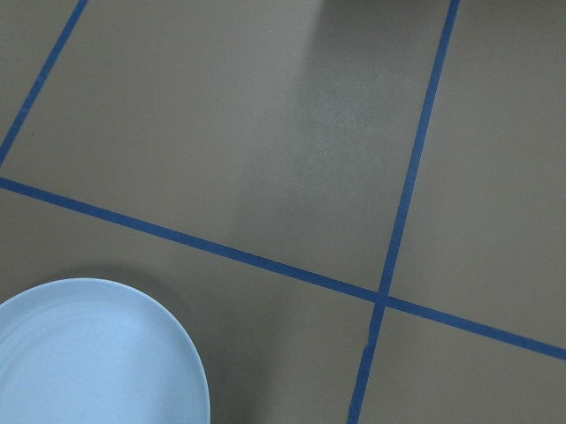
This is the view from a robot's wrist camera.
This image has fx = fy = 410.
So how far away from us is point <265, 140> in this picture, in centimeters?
42.2 cm.
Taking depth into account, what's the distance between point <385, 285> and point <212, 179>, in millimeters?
198 mm.
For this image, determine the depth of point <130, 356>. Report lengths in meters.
0.364 m.
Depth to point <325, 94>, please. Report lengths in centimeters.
43.6 cm.
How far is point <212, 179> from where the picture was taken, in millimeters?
410 mm.
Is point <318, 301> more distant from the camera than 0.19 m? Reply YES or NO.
YES.
